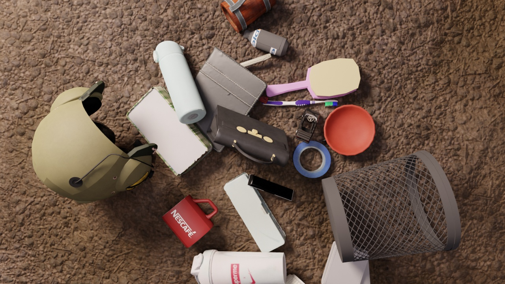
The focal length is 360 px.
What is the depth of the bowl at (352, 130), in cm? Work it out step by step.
Endpoints: (323, 130), (375, 130)
True span: about 12.7 cm
Apparent span = 375 - 323 = 52 px
Depth = focal length * true span / apparent span = 360 * 12.7 / 52 = 87.9 cm
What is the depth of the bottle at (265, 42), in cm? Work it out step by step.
Endpoints: (244, 33), (287, 49)
True span: about 11.2 cm
Apparent span = sqrt((287 - 244)^2 + (49 - 33)^2) = 46 px
Depth = focal length * true span / apparent span = 360 * 11.2 / 46 = 87.7 cm
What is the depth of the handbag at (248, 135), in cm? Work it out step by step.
Endpoints: (211, 122), (289, 154)
True span: about 18.3 cm
Apparent span = sqrt((289 - 211)^2 + (154 - 122)^2) = 84 px
Depth = focal length * true span / apparent span = 360 * 18.3 / 84 = 78.4 cm
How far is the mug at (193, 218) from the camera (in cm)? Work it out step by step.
Endpoints: (174, 233), (212, 201)
True span: about 12.1 cm
Apparent span = sqrt((212 - 174)^2 + (233 - 201)^2) = 50 px
Depth = focal length * true span / apparent span = 360 * 12.1 / 50 = 87.1 cm
